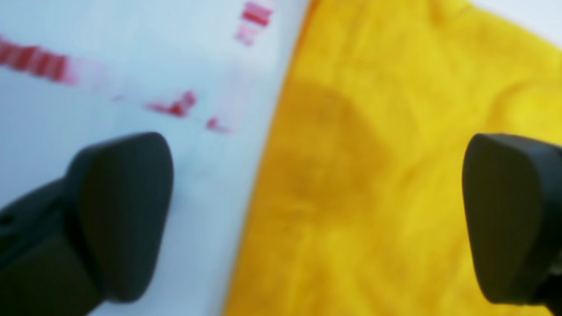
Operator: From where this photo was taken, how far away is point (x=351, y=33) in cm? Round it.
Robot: roughly 14 centimeters
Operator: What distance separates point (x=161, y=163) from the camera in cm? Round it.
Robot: roughly 10 centimeters
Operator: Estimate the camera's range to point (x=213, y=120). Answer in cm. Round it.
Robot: roughly 14 centimeters
